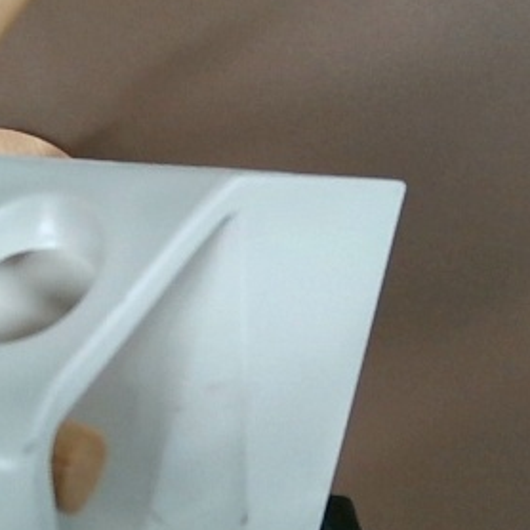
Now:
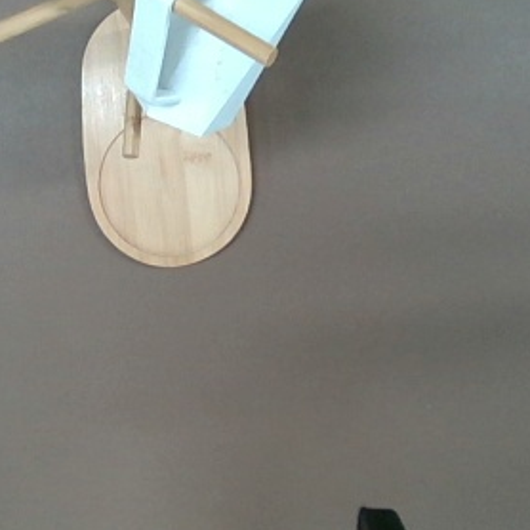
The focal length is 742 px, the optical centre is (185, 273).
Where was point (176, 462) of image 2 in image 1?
out of view
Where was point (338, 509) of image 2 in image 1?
out of view
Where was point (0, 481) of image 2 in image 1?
out of view
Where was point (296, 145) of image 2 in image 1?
hidden
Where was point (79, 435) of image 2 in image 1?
out of view
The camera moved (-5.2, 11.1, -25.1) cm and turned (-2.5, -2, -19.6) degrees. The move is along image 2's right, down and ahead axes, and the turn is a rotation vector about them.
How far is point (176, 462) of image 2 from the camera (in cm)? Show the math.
Match in image 1: out of view, so can't triangulate
Estimated depth ~ 66.9 cm
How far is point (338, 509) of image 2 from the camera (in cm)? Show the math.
Match in image 1: out of view, so can't triangulate
Estimated depth ~ 67.2 cm
